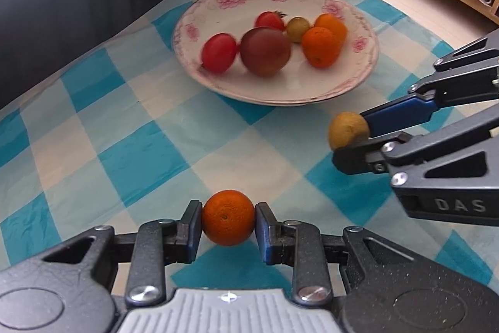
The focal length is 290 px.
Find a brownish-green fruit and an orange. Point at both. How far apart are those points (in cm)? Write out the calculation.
Brownish-green fruit: pixel (265, 50), depth ≈ 21.3 cm
Orange: pixel (229, 215), depth ≈ 13.8 cm
Offset across the image ≈ 11.0 cm
Depth offset = 21.3 − 13.8 = 7.5 cm
Distance = √(offset across the image² + depth offset²) = √(11.0² + 7.5²) = 13.3 cm
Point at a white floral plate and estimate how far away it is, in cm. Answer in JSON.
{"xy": [230, 9], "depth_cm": 28.5}
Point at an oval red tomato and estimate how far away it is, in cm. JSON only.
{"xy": [271, 18], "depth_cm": 24.7}
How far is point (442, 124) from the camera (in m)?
0.205
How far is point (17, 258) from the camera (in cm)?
16.4
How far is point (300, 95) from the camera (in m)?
0.220
